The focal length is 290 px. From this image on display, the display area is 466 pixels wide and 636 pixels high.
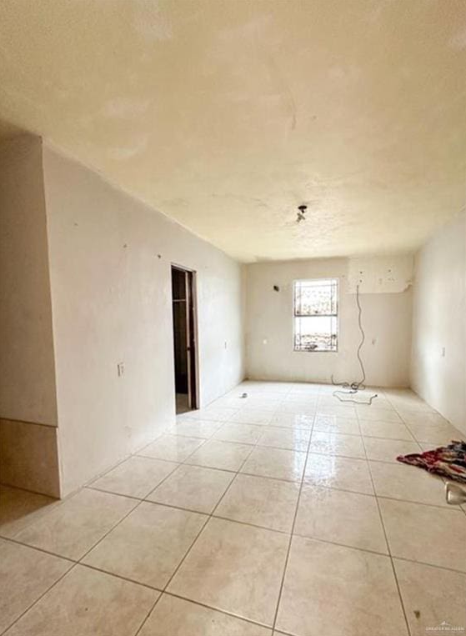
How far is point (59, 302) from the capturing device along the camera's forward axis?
2103 mm

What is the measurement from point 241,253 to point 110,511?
14.3 ft

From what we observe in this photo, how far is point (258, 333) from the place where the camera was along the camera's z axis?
633cm

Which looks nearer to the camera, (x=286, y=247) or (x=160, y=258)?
(x=160, y=258)

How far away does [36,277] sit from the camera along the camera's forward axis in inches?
81.2

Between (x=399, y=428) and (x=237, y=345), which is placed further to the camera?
(x=237, y=345)

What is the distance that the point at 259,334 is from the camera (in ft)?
20.7

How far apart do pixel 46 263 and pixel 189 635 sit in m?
2.24

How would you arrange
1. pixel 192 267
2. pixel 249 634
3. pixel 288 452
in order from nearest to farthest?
pixel 249 634 → pixel 288 452 → pixel 192 267

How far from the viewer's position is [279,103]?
1620 mm

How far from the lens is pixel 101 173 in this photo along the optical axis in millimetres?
2415

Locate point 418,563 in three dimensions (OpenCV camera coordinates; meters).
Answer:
(1.01, 1.33, 1.55)

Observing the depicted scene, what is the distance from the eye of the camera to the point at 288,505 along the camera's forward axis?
2.04 meters

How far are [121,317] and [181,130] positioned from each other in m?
1.66

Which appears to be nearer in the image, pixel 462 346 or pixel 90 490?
pixel 90 490

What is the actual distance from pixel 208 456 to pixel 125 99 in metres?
2.85

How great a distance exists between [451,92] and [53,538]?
3.42 metres

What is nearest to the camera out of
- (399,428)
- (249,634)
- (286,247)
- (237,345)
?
(249,634)

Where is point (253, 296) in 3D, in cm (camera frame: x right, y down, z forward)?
(46, -48, 630)

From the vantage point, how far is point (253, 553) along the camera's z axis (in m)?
1.62

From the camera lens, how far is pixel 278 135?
1900mm

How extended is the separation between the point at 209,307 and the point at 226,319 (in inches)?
30.4

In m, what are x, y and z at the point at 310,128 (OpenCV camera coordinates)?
(0.50, -1.22, 1.84)
